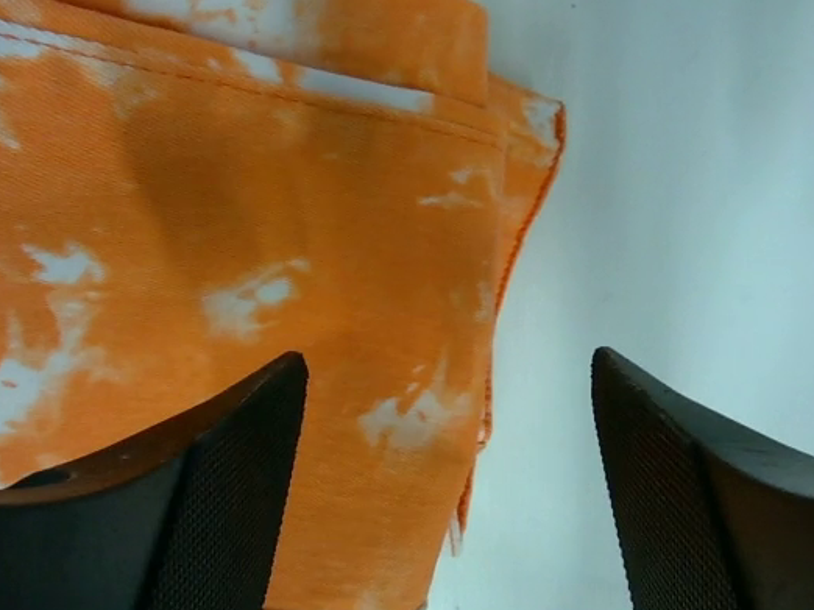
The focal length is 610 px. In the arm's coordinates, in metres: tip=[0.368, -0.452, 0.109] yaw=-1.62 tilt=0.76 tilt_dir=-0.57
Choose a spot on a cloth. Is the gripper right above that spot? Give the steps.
Cloth: pixel (231, 150)
Spot straight below the gripper: (396, 326)
Offset right in the image ≈ -0.042 m
Offset up in the image ≈ 0.051 m
Image right, in the arm's axes = (cos(yaw), sin(yaw)) = (cos(-1.62), sin(-1.62)) = (-0.049, -0.999)
Image up, in the arm's axes = (-sin(yaw), cos(yaw)) = (0.999, -0.049)
Move = offset right × image right + offset up × image up = -0.042 × (-0.049, -0.999) + 0.051 × (0.999, -0.049) = (0.053, 0.039) m
New position = tip + move = (0.368, -0.452) + (0.053, 0.039) = (0.421, -0.413) m
Distance to move = √(0.053² + 0.039²) = 0.066 m
Lined up (within 0.02 m)? 0.066 ≥ 0.02, so no
